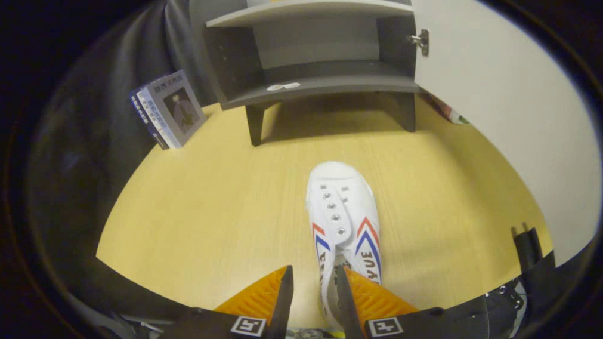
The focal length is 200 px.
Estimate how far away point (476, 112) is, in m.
0.151
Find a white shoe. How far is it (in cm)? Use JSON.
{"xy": [342, 210], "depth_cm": 21.7}
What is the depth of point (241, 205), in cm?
29.7
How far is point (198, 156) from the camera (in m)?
0.394
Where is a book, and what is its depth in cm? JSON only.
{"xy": [170, 107], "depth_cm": 35.3}
